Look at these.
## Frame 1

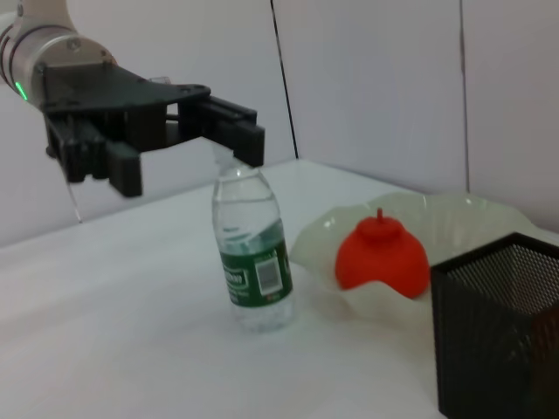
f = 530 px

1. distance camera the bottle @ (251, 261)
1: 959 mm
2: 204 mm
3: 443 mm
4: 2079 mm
3
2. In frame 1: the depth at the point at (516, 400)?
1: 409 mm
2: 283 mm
2
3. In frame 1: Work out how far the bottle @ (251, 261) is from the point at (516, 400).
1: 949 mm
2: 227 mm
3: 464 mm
2
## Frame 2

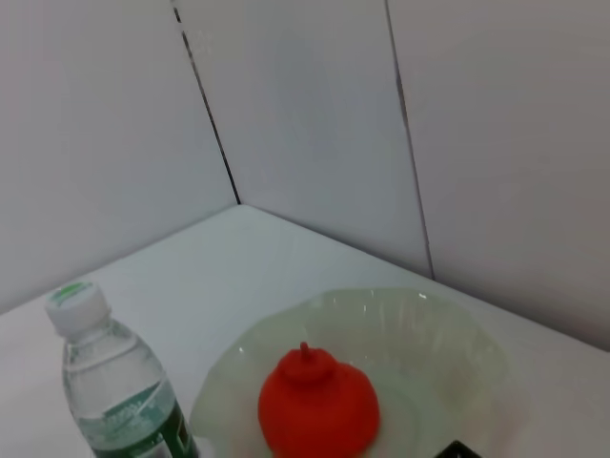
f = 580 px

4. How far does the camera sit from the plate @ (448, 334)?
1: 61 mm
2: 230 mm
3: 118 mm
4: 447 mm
4
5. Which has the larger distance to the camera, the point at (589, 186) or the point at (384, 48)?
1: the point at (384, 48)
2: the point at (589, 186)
1
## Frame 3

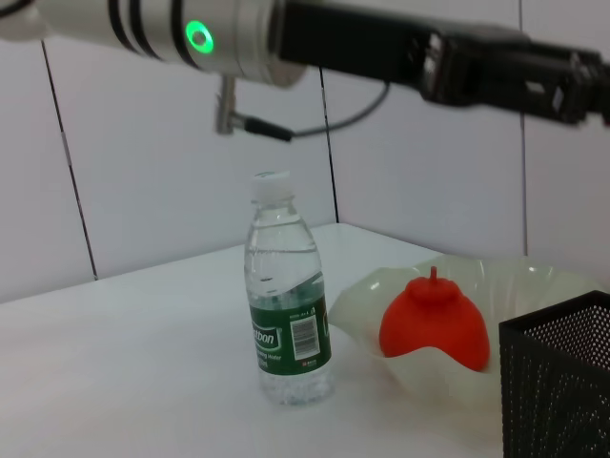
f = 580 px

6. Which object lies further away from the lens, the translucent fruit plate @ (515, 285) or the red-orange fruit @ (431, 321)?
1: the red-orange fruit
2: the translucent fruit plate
2
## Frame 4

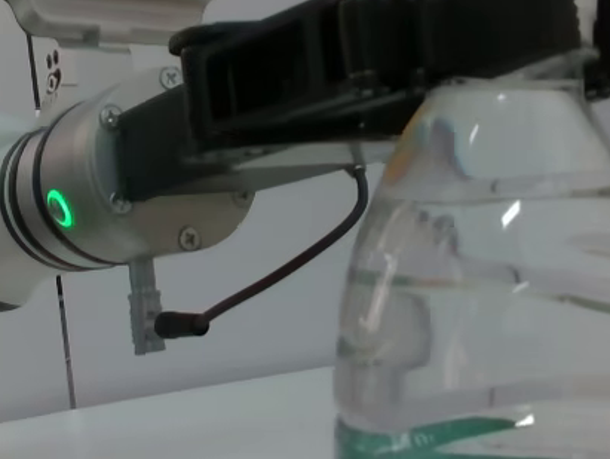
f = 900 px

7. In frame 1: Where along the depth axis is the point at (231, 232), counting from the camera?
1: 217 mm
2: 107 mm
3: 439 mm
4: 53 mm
3
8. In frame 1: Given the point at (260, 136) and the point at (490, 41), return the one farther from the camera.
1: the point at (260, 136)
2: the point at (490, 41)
2
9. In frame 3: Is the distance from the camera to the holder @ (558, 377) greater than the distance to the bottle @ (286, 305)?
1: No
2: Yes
1
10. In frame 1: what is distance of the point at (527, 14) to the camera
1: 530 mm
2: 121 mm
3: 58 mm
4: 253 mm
1
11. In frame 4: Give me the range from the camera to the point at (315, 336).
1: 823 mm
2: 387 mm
1
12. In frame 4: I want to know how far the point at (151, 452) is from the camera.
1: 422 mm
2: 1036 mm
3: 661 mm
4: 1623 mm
3
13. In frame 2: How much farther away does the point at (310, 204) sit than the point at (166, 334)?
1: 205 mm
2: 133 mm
2
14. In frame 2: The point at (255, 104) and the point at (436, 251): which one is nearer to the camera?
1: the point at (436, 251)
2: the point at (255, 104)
1
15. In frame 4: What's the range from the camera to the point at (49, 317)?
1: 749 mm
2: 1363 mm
1
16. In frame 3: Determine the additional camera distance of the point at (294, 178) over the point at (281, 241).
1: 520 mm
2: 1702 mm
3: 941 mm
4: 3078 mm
1
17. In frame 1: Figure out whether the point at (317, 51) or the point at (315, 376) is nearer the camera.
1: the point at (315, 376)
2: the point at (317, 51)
1
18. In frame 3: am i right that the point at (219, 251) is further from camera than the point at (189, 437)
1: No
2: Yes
2
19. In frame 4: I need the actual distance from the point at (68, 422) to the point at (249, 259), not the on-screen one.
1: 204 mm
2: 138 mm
1
